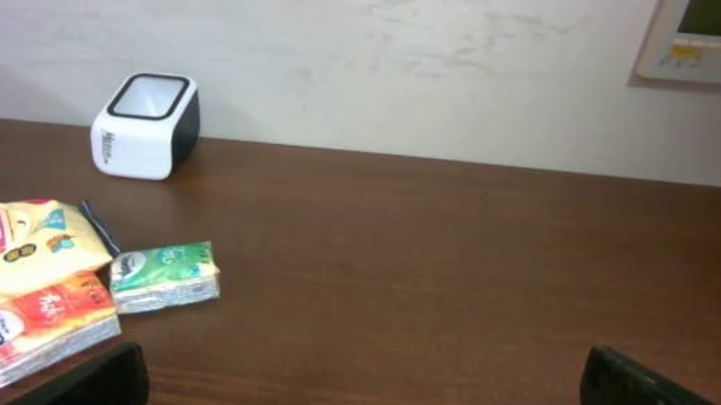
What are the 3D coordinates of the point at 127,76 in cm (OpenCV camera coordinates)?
(-31.2, -16.9, 59.9)

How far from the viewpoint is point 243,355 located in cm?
30.5

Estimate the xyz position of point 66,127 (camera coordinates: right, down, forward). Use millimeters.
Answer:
(-408, -104, 619)

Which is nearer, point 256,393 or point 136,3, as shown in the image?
point 256,393

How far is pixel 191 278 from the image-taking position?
328mm

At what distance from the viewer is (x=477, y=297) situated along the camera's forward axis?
1.247 feet

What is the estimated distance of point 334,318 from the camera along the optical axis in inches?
13.58

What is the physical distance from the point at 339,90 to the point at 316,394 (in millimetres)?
415

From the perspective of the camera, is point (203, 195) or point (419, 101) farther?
point (419, 101)

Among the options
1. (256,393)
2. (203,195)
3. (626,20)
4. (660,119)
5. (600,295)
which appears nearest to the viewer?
(256,393)

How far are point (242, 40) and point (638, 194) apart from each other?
562 mm

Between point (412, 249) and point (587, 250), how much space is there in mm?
188

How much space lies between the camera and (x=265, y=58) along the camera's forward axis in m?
0.581

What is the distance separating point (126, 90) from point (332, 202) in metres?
0.280

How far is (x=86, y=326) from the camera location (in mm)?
283

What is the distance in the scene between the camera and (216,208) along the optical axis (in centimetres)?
46.9

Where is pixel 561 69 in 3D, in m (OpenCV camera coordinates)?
(0.260, -0.171, 0.576)

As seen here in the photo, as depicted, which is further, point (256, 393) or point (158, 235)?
point (158, 235)

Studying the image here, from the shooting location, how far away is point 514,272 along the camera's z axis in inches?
16.44

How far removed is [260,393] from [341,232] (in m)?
0.196

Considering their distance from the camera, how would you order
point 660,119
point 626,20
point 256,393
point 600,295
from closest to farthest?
point 256,393 → point 600,295 → point 626,20 → point 660,119

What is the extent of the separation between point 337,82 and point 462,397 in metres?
0.427

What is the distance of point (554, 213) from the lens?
0.528m
